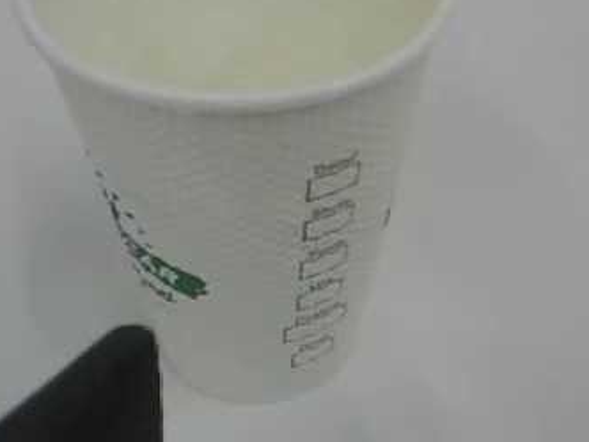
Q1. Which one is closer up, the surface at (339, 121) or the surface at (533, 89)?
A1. The surface at (339, 121)

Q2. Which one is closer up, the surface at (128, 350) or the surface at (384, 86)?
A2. The surface at (128, 350)

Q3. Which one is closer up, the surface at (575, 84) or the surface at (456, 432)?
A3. The surface at (456, 432)

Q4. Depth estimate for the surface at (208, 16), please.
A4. 223 mm

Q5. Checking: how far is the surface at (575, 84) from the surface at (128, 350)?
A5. 269 mm

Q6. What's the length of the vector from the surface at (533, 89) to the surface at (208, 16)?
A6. 160 mm

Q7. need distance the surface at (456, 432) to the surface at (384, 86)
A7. 118 mm

